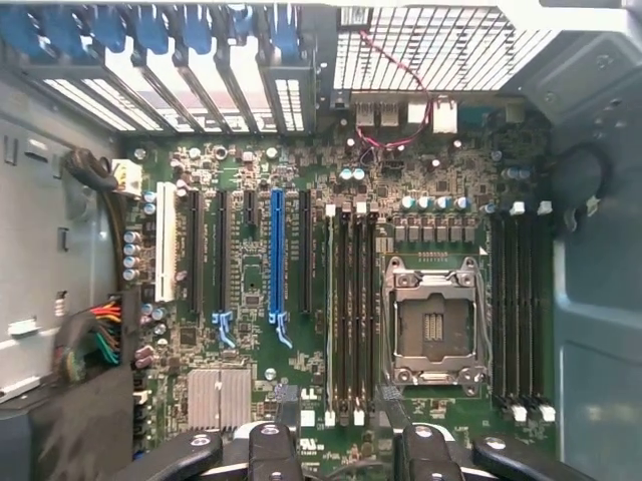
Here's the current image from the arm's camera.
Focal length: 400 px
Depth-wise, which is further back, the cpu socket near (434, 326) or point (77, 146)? the cpu socket near (434, 326)
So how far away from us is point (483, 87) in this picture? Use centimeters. approx. 26.2 cm
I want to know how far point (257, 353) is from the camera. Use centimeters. approx. 29.4 cm
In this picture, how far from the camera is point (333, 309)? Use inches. approx. 11.5 in
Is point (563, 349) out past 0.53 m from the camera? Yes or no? no
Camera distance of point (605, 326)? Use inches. approx. 9.7 in
